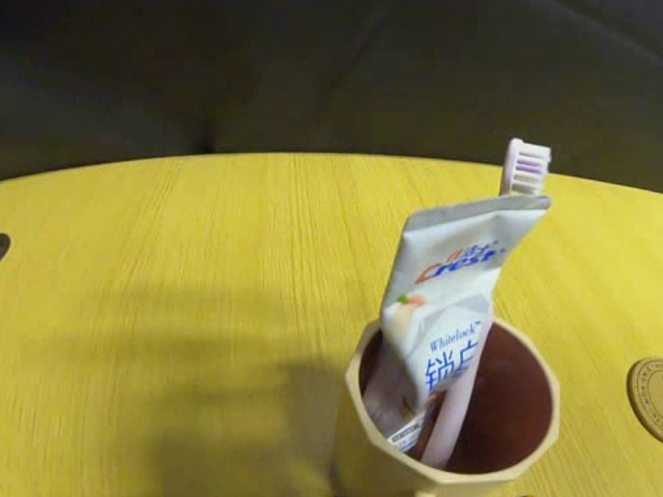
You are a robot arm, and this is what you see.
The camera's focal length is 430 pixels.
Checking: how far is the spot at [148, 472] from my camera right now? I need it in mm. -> 181 mm
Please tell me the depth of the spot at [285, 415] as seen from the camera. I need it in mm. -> 219 mm
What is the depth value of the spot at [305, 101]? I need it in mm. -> 371 mm
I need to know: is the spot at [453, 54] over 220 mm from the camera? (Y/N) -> Y
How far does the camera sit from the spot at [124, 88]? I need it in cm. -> 31.5 cm
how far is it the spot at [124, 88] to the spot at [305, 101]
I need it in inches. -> 6.6 in
